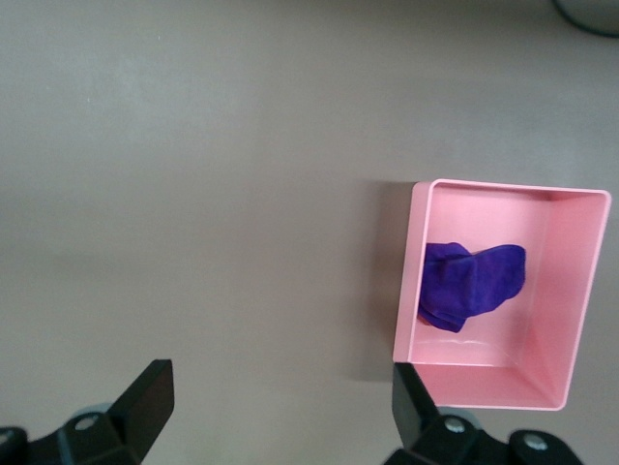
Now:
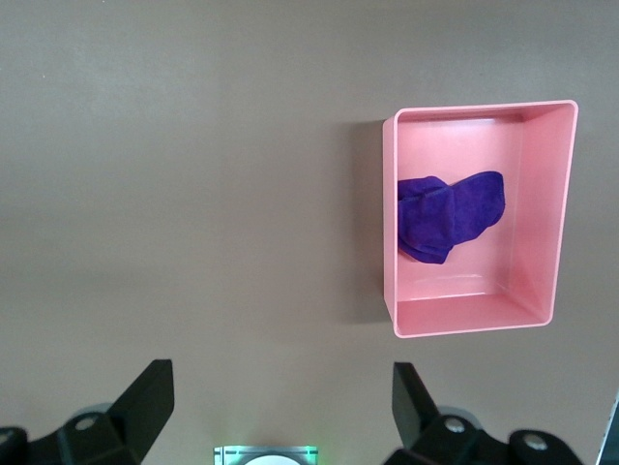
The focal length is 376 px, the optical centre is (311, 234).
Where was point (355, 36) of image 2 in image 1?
[397, 99]
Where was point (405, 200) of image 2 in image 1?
[427, 263]
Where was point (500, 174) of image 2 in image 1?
[523, 249]
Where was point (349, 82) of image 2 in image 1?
[385, 142]
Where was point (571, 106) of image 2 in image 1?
[603, 195]
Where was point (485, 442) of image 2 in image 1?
on the gripper
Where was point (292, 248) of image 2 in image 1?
[307, 297]
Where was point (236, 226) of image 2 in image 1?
[254, 268]
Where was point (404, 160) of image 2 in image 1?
[431, 224]
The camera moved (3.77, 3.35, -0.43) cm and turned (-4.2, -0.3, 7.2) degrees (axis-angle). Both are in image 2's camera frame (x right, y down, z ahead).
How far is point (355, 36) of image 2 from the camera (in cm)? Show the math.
Same point in image 1: (397, 99)
Lens distortion: small
With the camera's turn undone = (397, 99) rotated by (4.2, 0.3, -7.2) degrees = (382, 57)
Shift in x = 382 - 355 = 27 px
Pixels from centre = 382 - 311 = 71 px
Depth = (focal length * move right - pixels from centre * move ahead) / shift = (376 * 3.77 - 71 * (-0.43)) / 27 = (1417.52 - (-30.53)) / 27 = 1448.05 / 27 = 53.6 cm
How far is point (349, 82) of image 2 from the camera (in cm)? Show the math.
Same point in image 1: (385, 142)
Lens distortion: small
With the camera's turn undone = (385, 142) rotated by (4.2, 0.3, -7.2) degrees = (375, 103)
Shift in x = 375 - 349 = 26 px
Pixels from centre = 375 - 311 = 64 px
Depth = (focal length * move right - pixels from centre * move ahead) / shift = (376 * 3.77 - 64 * (-0.43)) / 26 = (1417.52 - (-27.52)) / 26 = 1445.04 / 26 = 55.6 cm
